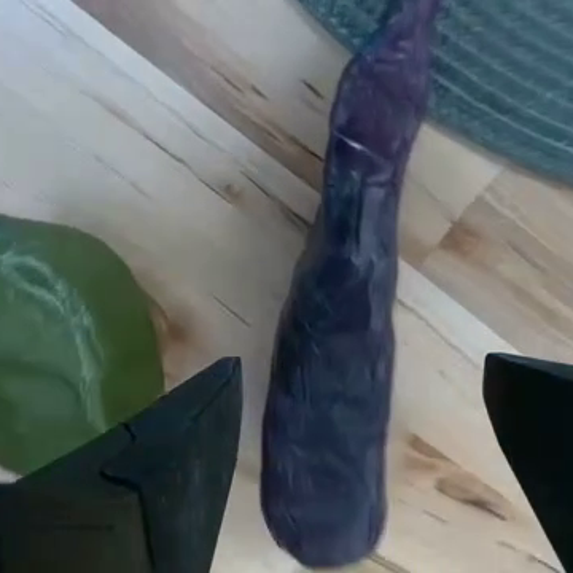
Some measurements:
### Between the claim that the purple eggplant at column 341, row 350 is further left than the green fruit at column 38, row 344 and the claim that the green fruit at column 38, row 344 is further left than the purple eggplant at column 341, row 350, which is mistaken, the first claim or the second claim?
The first claim.

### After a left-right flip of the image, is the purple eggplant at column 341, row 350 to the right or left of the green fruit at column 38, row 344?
Left.

